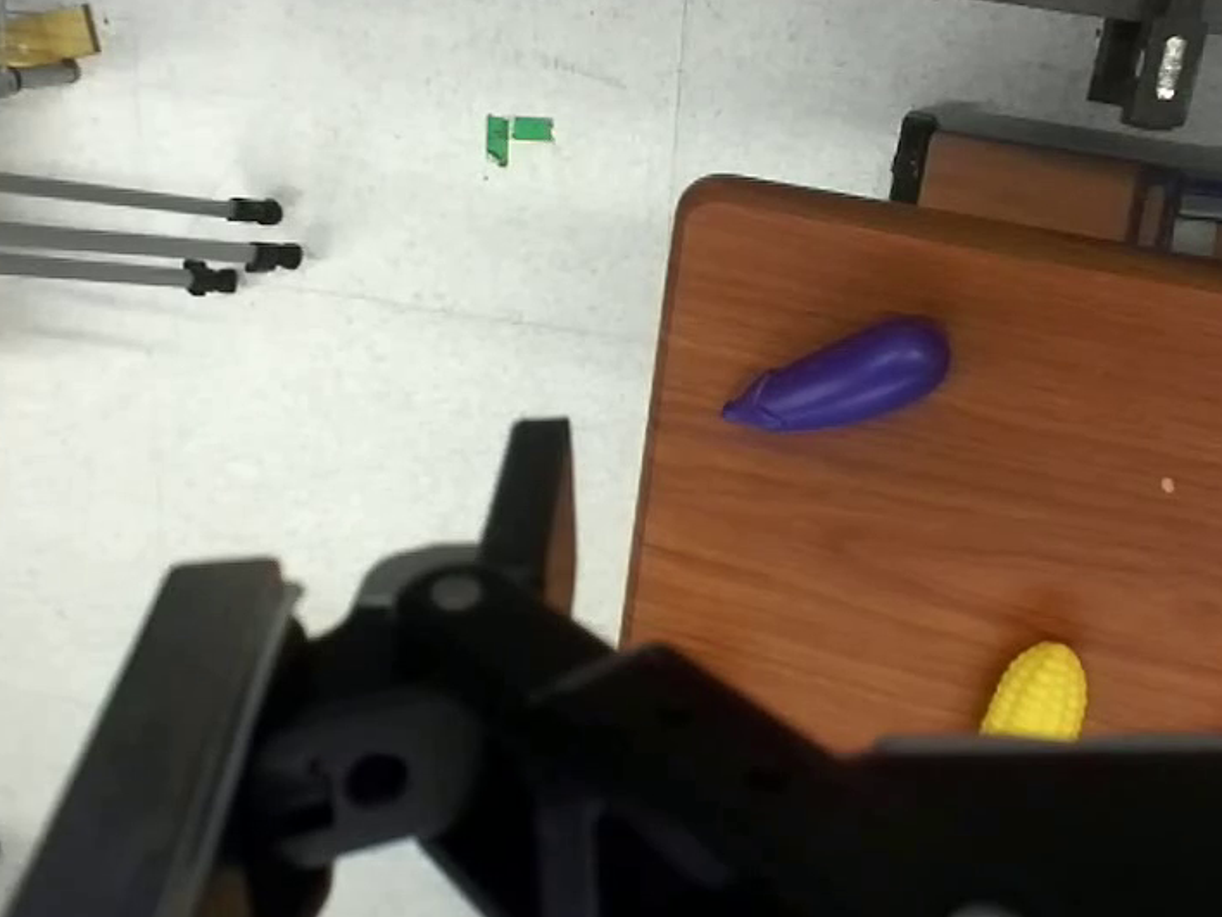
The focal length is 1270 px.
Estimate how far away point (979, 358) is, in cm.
46.9
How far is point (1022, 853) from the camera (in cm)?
7.7
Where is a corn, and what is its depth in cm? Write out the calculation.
Pixel: (1041, 693)
Opposite edges: (995, 687), (1088, 693)
Apparent span = √((1088 - 995)² + (693 - 687)²) = 93 px
Physical span ≈ 3.3 cm
Distance = focal length × physical span / apparent span = 1270 × 3.3 / 93 = 45.1 cm
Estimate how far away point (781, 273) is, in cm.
48.1
